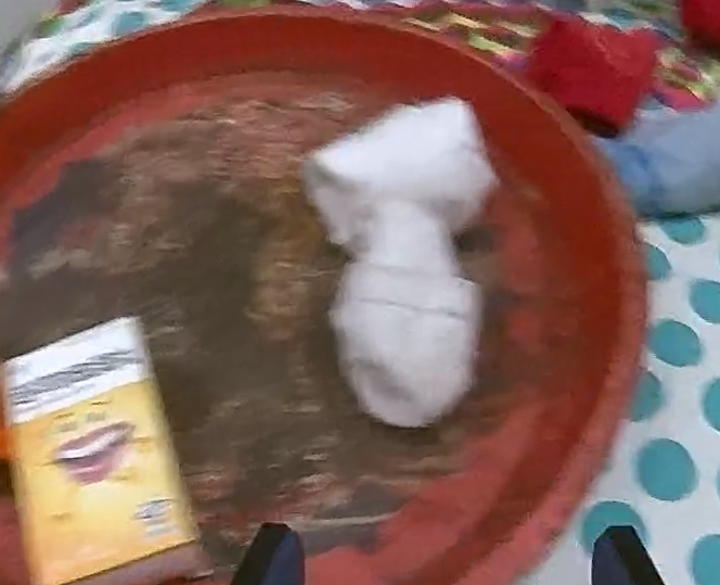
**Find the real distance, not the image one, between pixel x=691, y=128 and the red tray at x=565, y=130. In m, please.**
0.068 meters

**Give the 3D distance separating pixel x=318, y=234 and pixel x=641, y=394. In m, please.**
Estimated: 0.145 meters.

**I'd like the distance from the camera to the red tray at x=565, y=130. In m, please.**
0.266 meters, roughly.

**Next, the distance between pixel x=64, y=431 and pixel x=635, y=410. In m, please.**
Roughly 0.197 meters in a straight line.

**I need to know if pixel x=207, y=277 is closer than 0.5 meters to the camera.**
yep

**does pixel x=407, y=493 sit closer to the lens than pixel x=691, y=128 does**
yep

